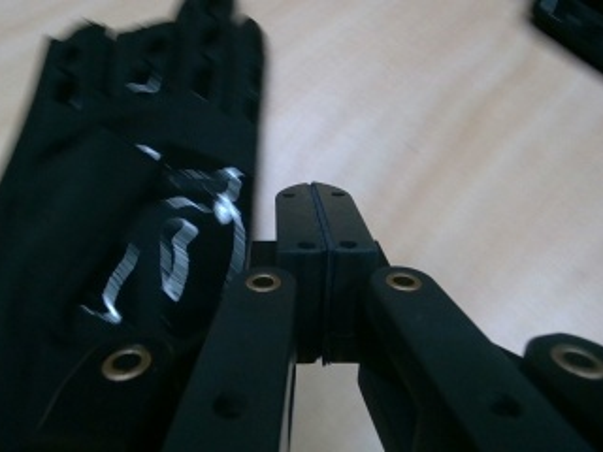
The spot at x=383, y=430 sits 7 cm from the camera.
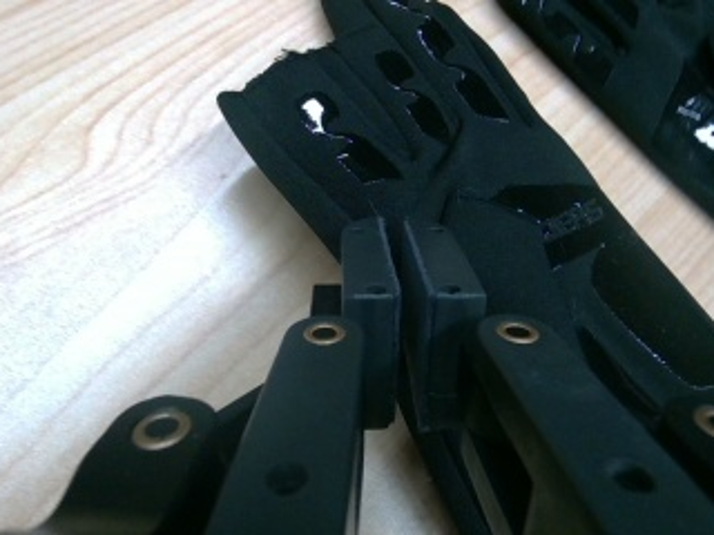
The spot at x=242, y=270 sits 13 cm from the camera.
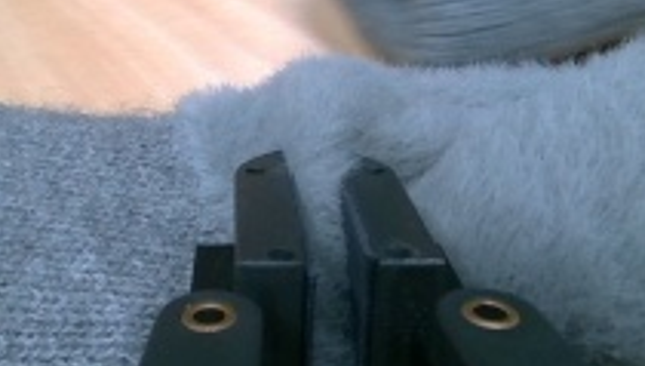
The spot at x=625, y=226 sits 11 cm from the camera.
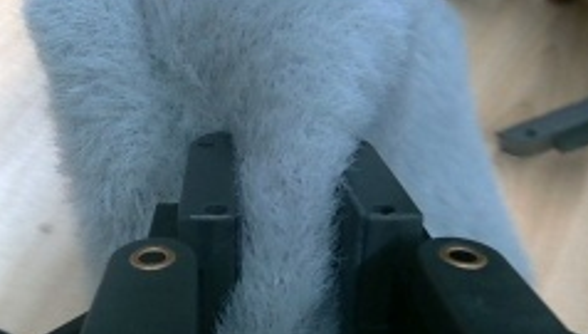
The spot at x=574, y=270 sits 22 cm from the camera.
